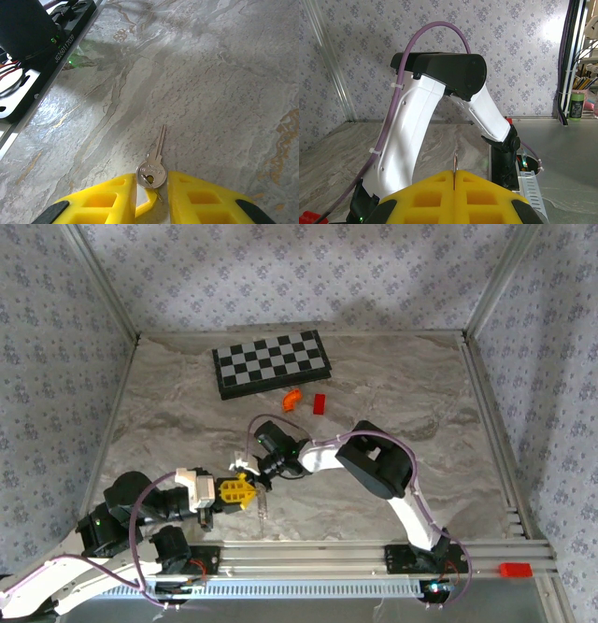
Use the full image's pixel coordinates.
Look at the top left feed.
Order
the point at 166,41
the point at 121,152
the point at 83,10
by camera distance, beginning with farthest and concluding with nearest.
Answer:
the point at 83,10 > the point at 166,41 > the point at 121,152

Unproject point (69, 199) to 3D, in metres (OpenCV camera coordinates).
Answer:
(-0.030, 0.032, 0.066)

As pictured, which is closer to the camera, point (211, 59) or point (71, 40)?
point (211, 59)

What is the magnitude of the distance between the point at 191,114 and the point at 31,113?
14.4cm

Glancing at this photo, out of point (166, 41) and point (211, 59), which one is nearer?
point (211, 59)

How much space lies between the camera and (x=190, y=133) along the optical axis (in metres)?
0.12

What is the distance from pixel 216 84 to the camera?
0.438 feet

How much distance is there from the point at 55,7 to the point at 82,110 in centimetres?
21.2

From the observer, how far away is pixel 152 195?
3.93 inches

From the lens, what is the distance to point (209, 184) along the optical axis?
75 millimetres

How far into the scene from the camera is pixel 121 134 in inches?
5.13

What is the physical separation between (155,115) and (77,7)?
0.21 meters

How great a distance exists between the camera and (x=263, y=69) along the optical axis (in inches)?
5.14

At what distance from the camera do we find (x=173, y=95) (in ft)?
0.45

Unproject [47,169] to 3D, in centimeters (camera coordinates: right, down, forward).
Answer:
(-7.4, 4.1, 13.0)

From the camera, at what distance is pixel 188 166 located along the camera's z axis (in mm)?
106

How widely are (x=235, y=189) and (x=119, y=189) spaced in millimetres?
61
